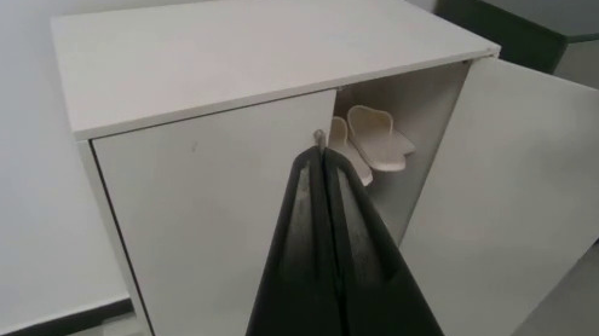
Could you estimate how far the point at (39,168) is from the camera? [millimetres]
approx. 527 millimetres
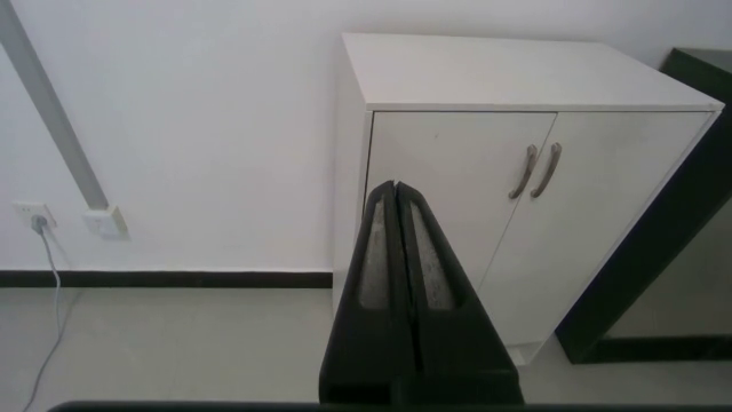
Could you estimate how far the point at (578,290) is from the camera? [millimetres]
approx. 650 millimetres
